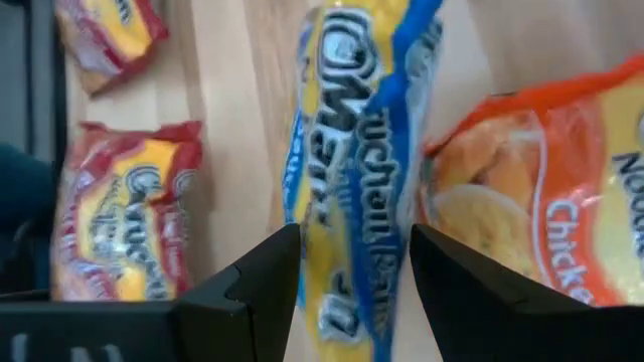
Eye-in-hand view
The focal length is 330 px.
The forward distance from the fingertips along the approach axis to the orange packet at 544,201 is 16 mm.
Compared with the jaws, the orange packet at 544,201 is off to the right.
